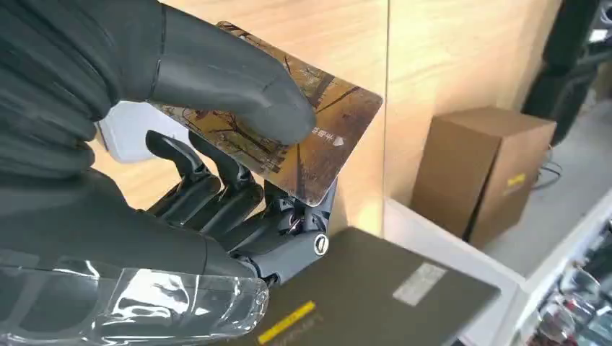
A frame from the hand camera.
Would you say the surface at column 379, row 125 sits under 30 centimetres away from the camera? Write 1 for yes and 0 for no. 0
